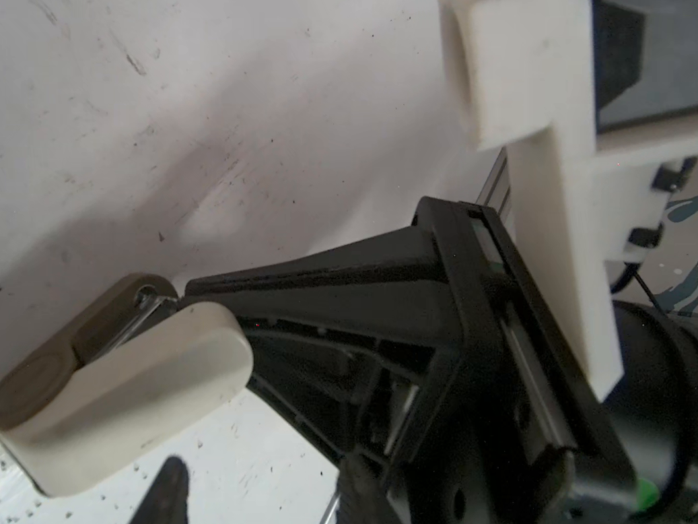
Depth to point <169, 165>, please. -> 15.9 cm
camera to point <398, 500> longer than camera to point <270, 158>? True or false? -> false
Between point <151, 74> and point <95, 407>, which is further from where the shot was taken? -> point <151, 74>
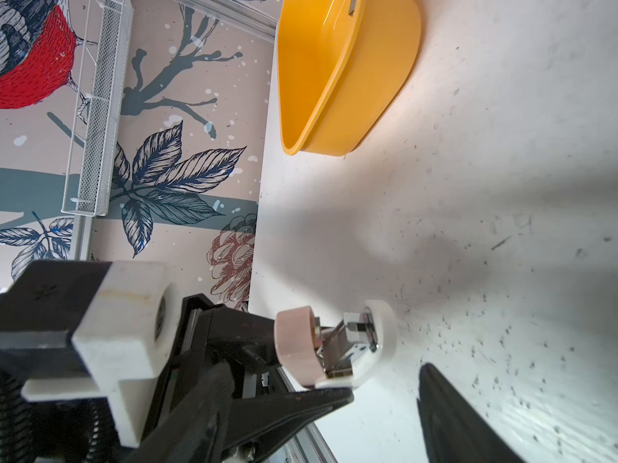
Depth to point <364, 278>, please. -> 23.5 cm
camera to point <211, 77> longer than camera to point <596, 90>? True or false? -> true
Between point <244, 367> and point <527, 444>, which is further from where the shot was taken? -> point <244, 367>
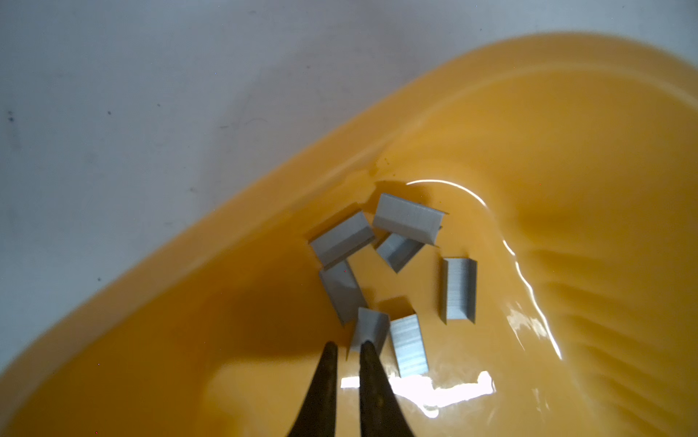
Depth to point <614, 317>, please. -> 8.0 cm
